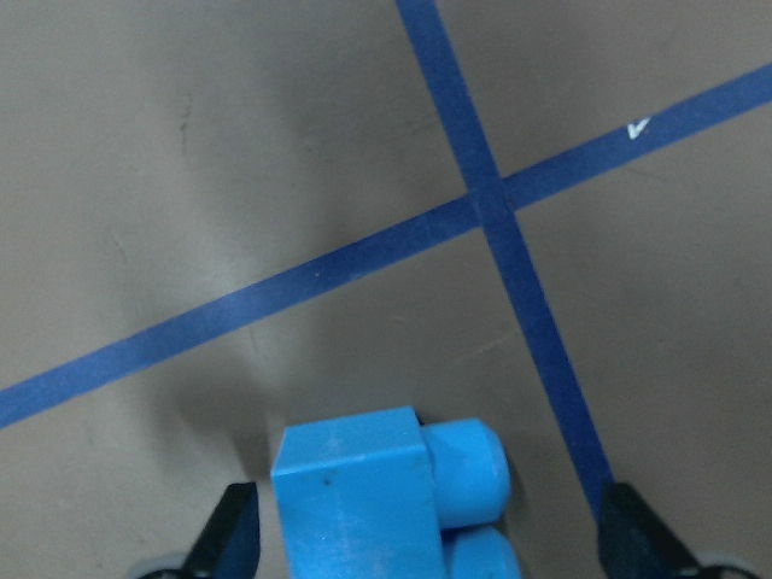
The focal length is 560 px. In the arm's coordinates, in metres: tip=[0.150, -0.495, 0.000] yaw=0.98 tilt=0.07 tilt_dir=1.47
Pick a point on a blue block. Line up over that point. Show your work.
Blue block: pixel (370, 485)
Where the gripper would land: (432, 492)
Gap right in the picture ~ -0.018 m
Gap up in the picture ~ 0.014 m
Picture right, in the arm's axes = (cos(yaw), sin(yaw)) = (cos(0.98), sin(0.98)) = (0.557, 0.830)
Picture up, in the arm's axes = (-sin(yaw), cos(yaw)) = (-0.830, 0.557)
Move = gap right * picture right + gap up * picture up = -0.018 * (0.557, 0.830) + 0.014 * (-0.830, 0.557) = (-0.022, -0.007) m
New position = tip + move = (0.150, -0.495) + (-0.022, -0.007) = (0.128, -0.502) m
Distance to move = sqrt((-0.022)**2 + (-0.007)**2) = 0.023 m
Lined up already (within 0.02 m)? 0.023 >= 0.02, so no
